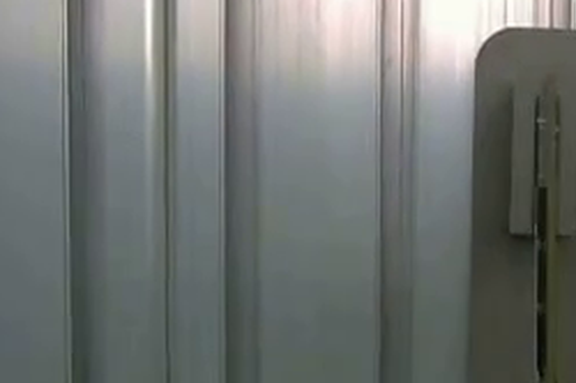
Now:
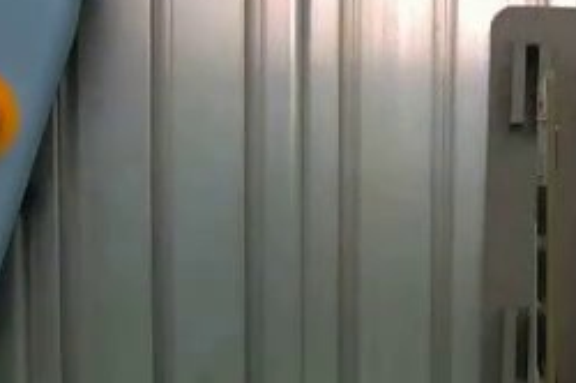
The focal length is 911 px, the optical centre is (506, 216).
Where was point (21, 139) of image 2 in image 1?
out of view
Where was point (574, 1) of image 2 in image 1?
out of view
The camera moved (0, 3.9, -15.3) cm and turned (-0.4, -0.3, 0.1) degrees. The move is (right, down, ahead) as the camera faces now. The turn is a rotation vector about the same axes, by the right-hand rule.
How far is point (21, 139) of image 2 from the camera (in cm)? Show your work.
Same point in image 1: out of view, so can't triangulate
Depth by eye: about 34.5 cm
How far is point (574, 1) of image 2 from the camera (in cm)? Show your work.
Same point in image 1: out of view, so can't triangulate
Depth by eye: about 38.4 cm
